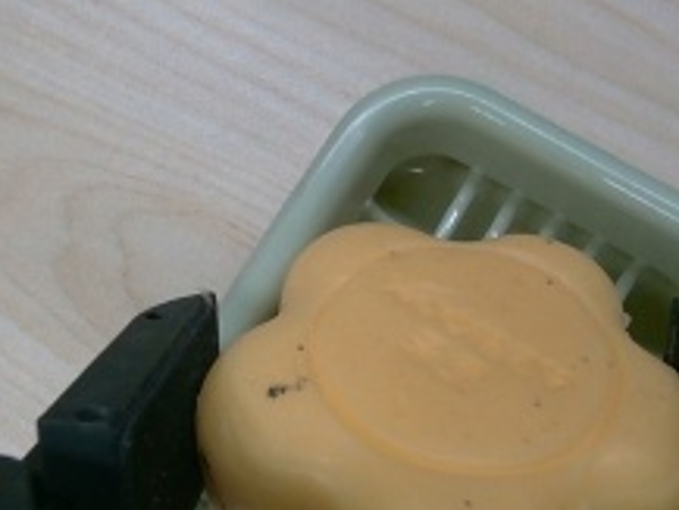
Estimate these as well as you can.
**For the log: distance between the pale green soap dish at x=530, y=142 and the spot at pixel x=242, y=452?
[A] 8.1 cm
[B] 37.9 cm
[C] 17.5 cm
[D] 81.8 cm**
[A] 8.1 cm

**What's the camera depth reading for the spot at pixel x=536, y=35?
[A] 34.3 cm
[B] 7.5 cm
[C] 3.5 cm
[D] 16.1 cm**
[D] 16.1 cm

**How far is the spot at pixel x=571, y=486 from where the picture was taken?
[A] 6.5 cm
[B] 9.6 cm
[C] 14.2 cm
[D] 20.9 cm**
[A] 6.5 cm

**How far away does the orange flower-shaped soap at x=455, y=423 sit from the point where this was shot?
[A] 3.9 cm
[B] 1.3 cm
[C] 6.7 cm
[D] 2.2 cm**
[C] 6.7 cm

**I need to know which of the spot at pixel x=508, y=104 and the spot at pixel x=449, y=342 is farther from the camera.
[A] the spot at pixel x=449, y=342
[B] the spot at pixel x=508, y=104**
[B] the spot at pixel x=508, y=104

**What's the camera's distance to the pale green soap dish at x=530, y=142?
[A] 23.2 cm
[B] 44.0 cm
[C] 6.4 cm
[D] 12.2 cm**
[D] 12.2 cm

